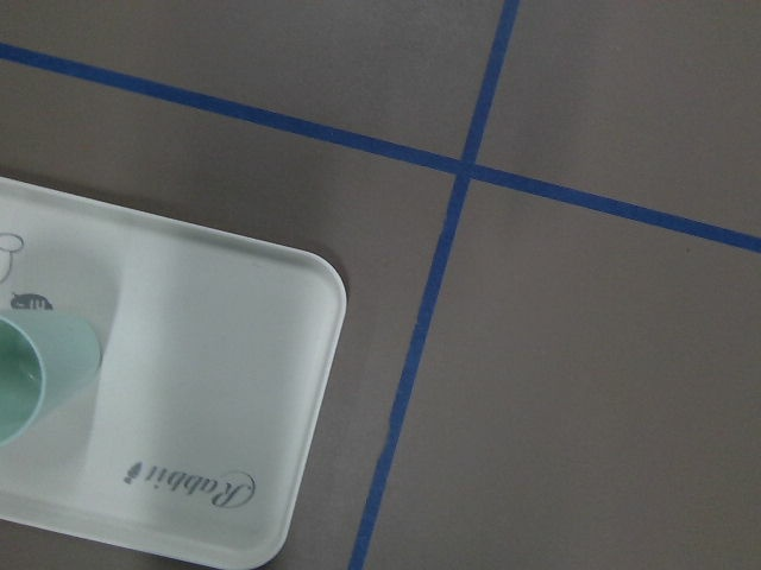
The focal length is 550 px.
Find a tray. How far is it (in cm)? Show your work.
Pixel: (175, 460)
Endpoints: (100, 541), (178, 221)
Size in the image = sqrt((178 - 100)^2 + (541 - 221)^2) = 329 px
True size ≈ 22.4 cm
Distance = focal length * true size / size in the image = 550 * 22.4 / 329 = 37.4 cm
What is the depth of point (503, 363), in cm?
38.2
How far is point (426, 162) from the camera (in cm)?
37.1
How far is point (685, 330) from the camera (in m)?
0.384
